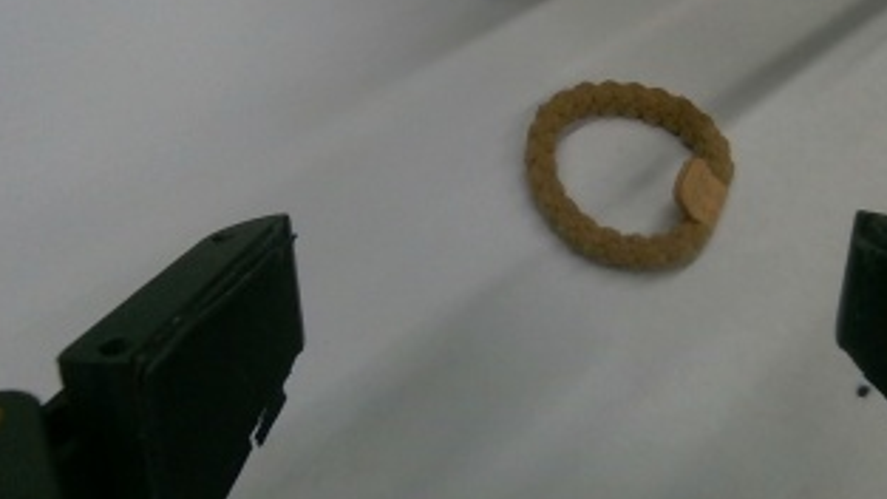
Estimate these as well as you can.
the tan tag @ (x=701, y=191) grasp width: 14 mm.
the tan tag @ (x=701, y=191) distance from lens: 156 mm.
